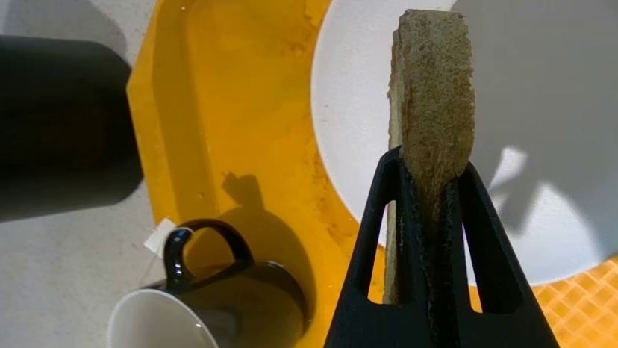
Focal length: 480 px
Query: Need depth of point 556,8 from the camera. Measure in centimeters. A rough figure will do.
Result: 23 centimeters
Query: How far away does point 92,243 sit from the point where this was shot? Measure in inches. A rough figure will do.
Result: 18 inches
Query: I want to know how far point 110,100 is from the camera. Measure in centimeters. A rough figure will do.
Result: 38 centimeters
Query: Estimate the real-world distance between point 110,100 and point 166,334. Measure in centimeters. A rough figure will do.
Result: 18 centimeters
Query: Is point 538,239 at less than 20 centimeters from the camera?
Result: Nope
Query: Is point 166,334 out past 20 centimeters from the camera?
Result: Yep
